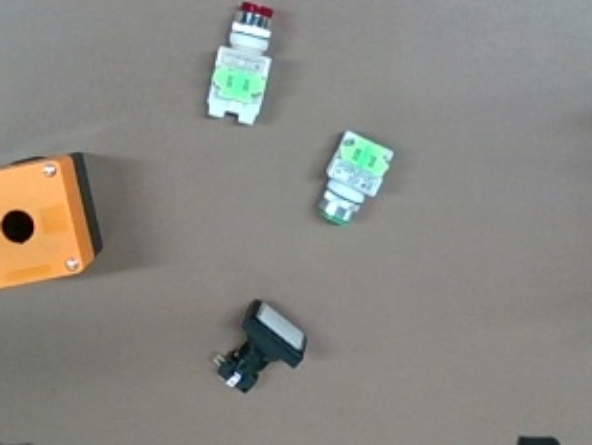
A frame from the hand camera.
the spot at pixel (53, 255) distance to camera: 54.4 centimeters
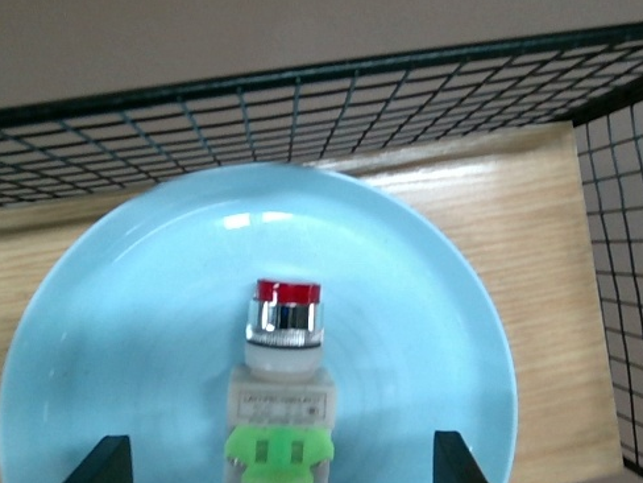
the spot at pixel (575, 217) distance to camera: 22.2 centimeters
